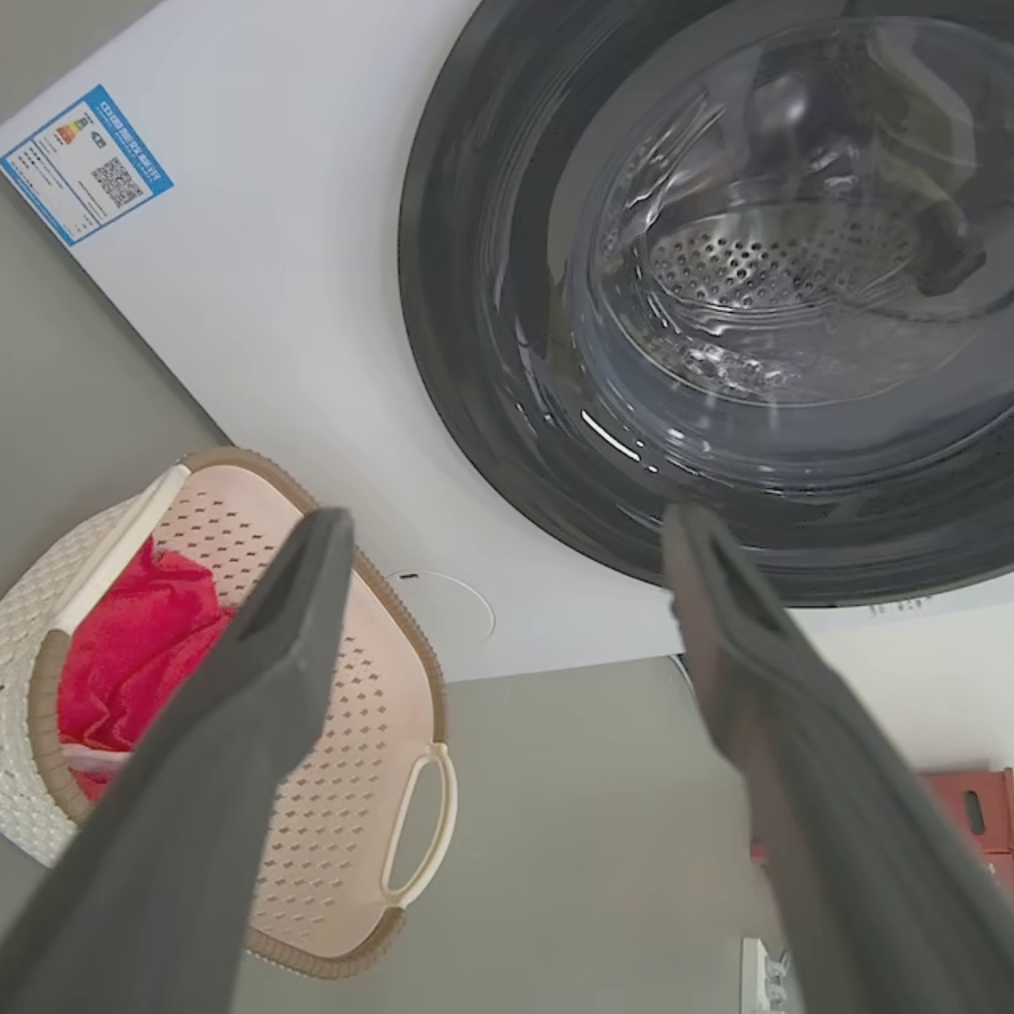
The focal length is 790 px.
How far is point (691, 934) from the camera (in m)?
1.31
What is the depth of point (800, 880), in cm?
7.0
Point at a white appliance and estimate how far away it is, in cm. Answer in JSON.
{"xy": [235, 120], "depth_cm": 49.2}
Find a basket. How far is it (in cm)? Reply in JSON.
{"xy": [221, 507], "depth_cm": 53.9}
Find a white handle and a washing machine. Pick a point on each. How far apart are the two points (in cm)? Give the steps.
White handle: at (391, 899), depth ≈ 52.0 cm
Washing machine: at (925, 208), depth ≈ 47.6 cm
Gap in the image plane ≈ 55.8 cm
Depth gap = 52.0 - 47.6 = 4.4 cm
Total distance = √(gap in the image plane² + depth gap²) = √(55.8² + 4.4²) = 56.0 cm
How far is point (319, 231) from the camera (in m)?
0.53
